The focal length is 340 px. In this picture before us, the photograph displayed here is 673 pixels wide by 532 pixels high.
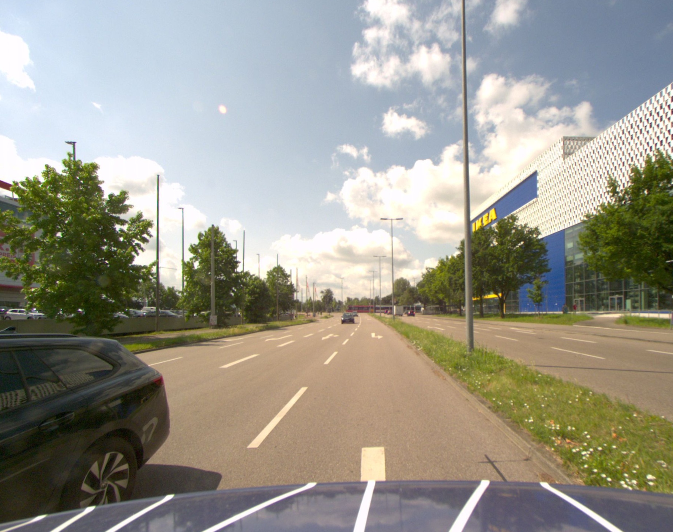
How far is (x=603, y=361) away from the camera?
30.8ft

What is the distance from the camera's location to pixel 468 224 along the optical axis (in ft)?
28.9

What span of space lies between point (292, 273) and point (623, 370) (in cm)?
6038

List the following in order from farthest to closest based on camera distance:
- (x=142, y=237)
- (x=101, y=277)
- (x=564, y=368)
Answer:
(x=142, y=237)
(x=101, y=277)
(x=564, y=368)

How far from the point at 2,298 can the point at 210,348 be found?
84599 mm

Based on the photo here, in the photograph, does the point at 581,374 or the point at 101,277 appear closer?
the point at 581,374

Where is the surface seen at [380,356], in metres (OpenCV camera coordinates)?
(1.59, 3.21, 11.50)

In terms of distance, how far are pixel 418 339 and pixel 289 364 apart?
715 cm

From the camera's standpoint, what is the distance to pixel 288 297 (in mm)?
61236

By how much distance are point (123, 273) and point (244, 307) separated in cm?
2196

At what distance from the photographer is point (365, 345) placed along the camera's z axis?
1564cm

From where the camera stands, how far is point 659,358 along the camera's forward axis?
385 inches

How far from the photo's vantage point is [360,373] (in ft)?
27.8

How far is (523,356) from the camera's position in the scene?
1039 cm

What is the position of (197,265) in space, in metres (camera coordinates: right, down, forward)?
(-14.02, 0.20, 36.72)

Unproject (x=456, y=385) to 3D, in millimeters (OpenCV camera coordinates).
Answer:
(2401, 2357, 6210)

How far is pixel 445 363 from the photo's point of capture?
7658 millimetres

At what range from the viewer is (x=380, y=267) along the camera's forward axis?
217 feet

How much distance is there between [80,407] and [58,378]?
10.1 inches

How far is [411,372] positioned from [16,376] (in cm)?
761

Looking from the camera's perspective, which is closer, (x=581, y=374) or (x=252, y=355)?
(x=581, y=374)

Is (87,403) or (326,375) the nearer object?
(87,403)

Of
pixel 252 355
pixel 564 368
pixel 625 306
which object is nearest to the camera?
pixel 564 368
